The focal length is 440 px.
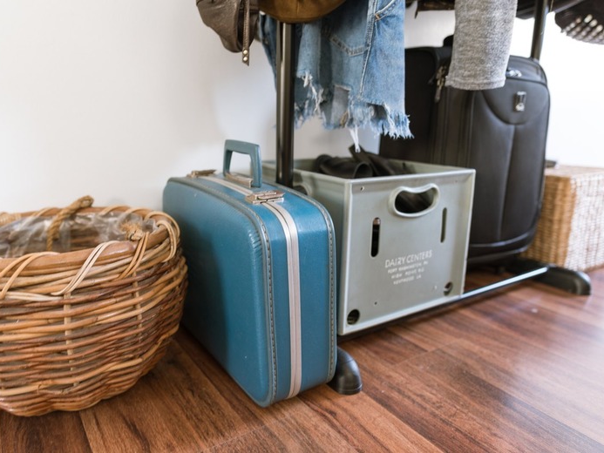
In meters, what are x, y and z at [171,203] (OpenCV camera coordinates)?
(-0.29, -0.05, 0.98)

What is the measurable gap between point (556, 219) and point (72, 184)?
136 centimetres

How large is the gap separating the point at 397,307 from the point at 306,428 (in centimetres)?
37

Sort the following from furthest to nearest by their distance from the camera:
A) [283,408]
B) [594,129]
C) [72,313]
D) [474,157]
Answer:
[594,129]
[474,157]
[283,408]
[72,313]

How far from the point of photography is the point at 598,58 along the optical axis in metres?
2.05

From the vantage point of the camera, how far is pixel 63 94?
97cm

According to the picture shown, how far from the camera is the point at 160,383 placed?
0.83 meters

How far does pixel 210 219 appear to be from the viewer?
0.79 m

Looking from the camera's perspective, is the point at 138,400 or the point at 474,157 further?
the point at 474,157

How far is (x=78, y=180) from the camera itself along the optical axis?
102 centimetres

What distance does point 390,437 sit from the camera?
2.31 ft

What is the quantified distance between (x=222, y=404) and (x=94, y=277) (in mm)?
323

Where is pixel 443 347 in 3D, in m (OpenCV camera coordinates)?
(0.31, 0.27, 0.99)

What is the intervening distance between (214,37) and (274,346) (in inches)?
31.3

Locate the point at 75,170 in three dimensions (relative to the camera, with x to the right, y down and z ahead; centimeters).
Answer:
(-52, -13, 101)

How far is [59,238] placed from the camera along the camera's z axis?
0.95 meters

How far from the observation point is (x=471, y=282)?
136cm

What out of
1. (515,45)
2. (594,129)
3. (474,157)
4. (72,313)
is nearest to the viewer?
(72,313)

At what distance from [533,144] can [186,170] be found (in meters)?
0.93

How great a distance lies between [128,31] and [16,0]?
22 centimetres

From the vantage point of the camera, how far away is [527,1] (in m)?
1.28

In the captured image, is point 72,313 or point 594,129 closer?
point 72,313

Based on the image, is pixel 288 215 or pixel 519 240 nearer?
pixel 288 215
